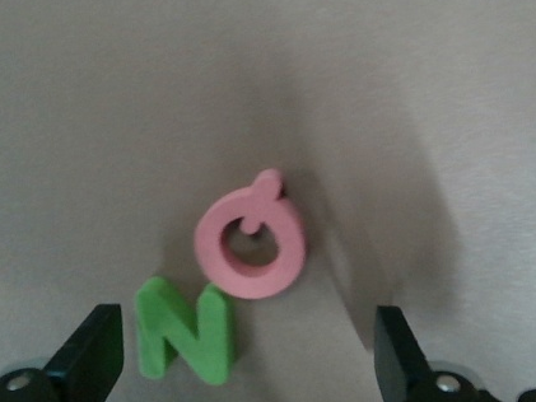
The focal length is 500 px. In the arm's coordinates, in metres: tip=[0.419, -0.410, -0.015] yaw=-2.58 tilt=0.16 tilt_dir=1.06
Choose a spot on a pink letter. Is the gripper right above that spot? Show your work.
Pink letter: at (250, 243)
Spot straight below the gripper: (248, 339)
Offset right in the image: about 0.003 m
Offset up in the image: about 0.036 m
Image right, in the arm's axes = (cos(yaw), sin(yaw)) = (cos(-2.58), sin(-2.58)) = (-0.846, -0.533)
Image up, in the arm's axes = (-sin(yaw), cos(yaw)) = (0.533, -0.846)
Move = offset right * image right + offset up * image up = 0.003 * (-0.846, -0.533) + 0.036 * (0.533, -0.846) = (0.017, -0.032) m
New position = tip + move = (0.419, -0.410) + (0.017, -0.032) = (0.436, -0.442) m
Distance to move = sqrt(0.017^2 + (-0.032)^2) = 0.036 m
Lined up (within 0.02 m)? 0.036 >= 0.02, so no
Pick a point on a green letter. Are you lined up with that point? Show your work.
Green letter: at (183, 327)
Spot straight below the gripper: (248, 339)
Offset right in the image: about -0.018 m
Offset up in the image: about 0.010 m
Image right, in the arm's axes = (cos(yaw), sin(yaw)) = (cos(-2.58), sin(-2.58)) = (-0.846, -0.533)
Image up, in the arm's axes = (-sin(yaw), cos(yaw)) = (0.533, -0.846)
Move = offset right * image right + offset up * image up = -0.018 * (-0.846, -0.533) + 0.010 * (0.533, -0.846) = (0.021, 0.001) m
New position = tip + move = (0.419, -0.410) + (0.021, 0.001) = (0.440, -0.409) m
Distance to move = sqrt(0.021^2 + 0.001^2) = 0.021 m
Lined up (within 0.02 m)? 0.021 >= 0.02, so no
